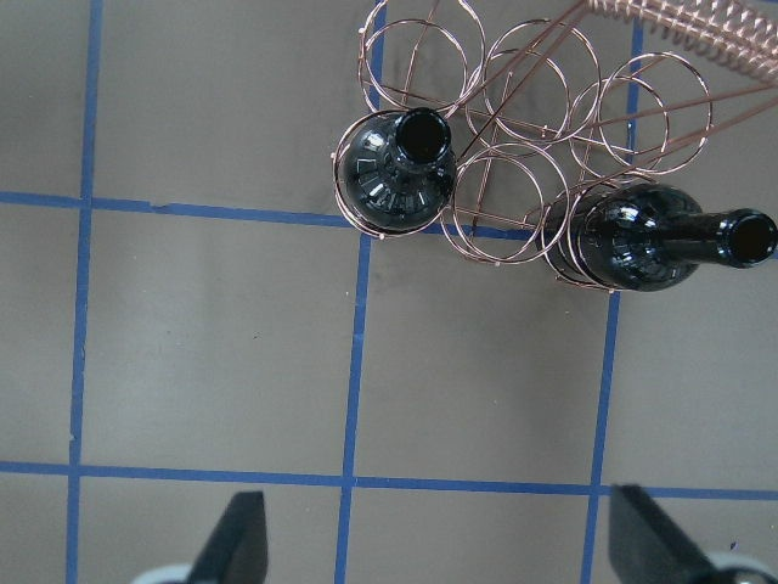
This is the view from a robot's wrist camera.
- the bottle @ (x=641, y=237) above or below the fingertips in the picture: Above
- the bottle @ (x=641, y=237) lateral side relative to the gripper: Right
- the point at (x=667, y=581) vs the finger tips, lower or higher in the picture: Lower
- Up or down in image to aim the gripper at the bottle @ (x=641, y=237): Up
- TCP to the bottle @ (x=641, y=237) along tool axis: 8 inches
